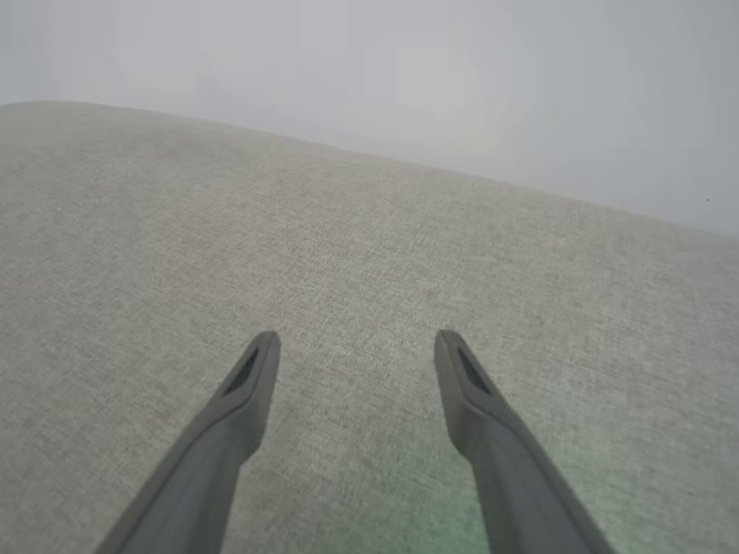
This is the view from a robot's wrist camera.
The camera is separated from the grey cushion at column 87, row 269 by 18.0 centimetres.
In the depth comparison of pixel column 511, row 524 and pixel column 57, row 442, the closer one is pixel column 511, row 524.
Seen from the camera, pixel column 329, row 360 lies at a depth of 14.6 centimetres.
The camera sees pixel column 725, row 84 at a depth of 31.2 centimetres.
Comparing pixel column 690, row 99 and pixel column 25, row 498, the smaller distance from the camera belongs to pixel column 25, row 498.
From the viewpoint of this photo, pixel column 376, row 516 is 11.0 centimetres away.
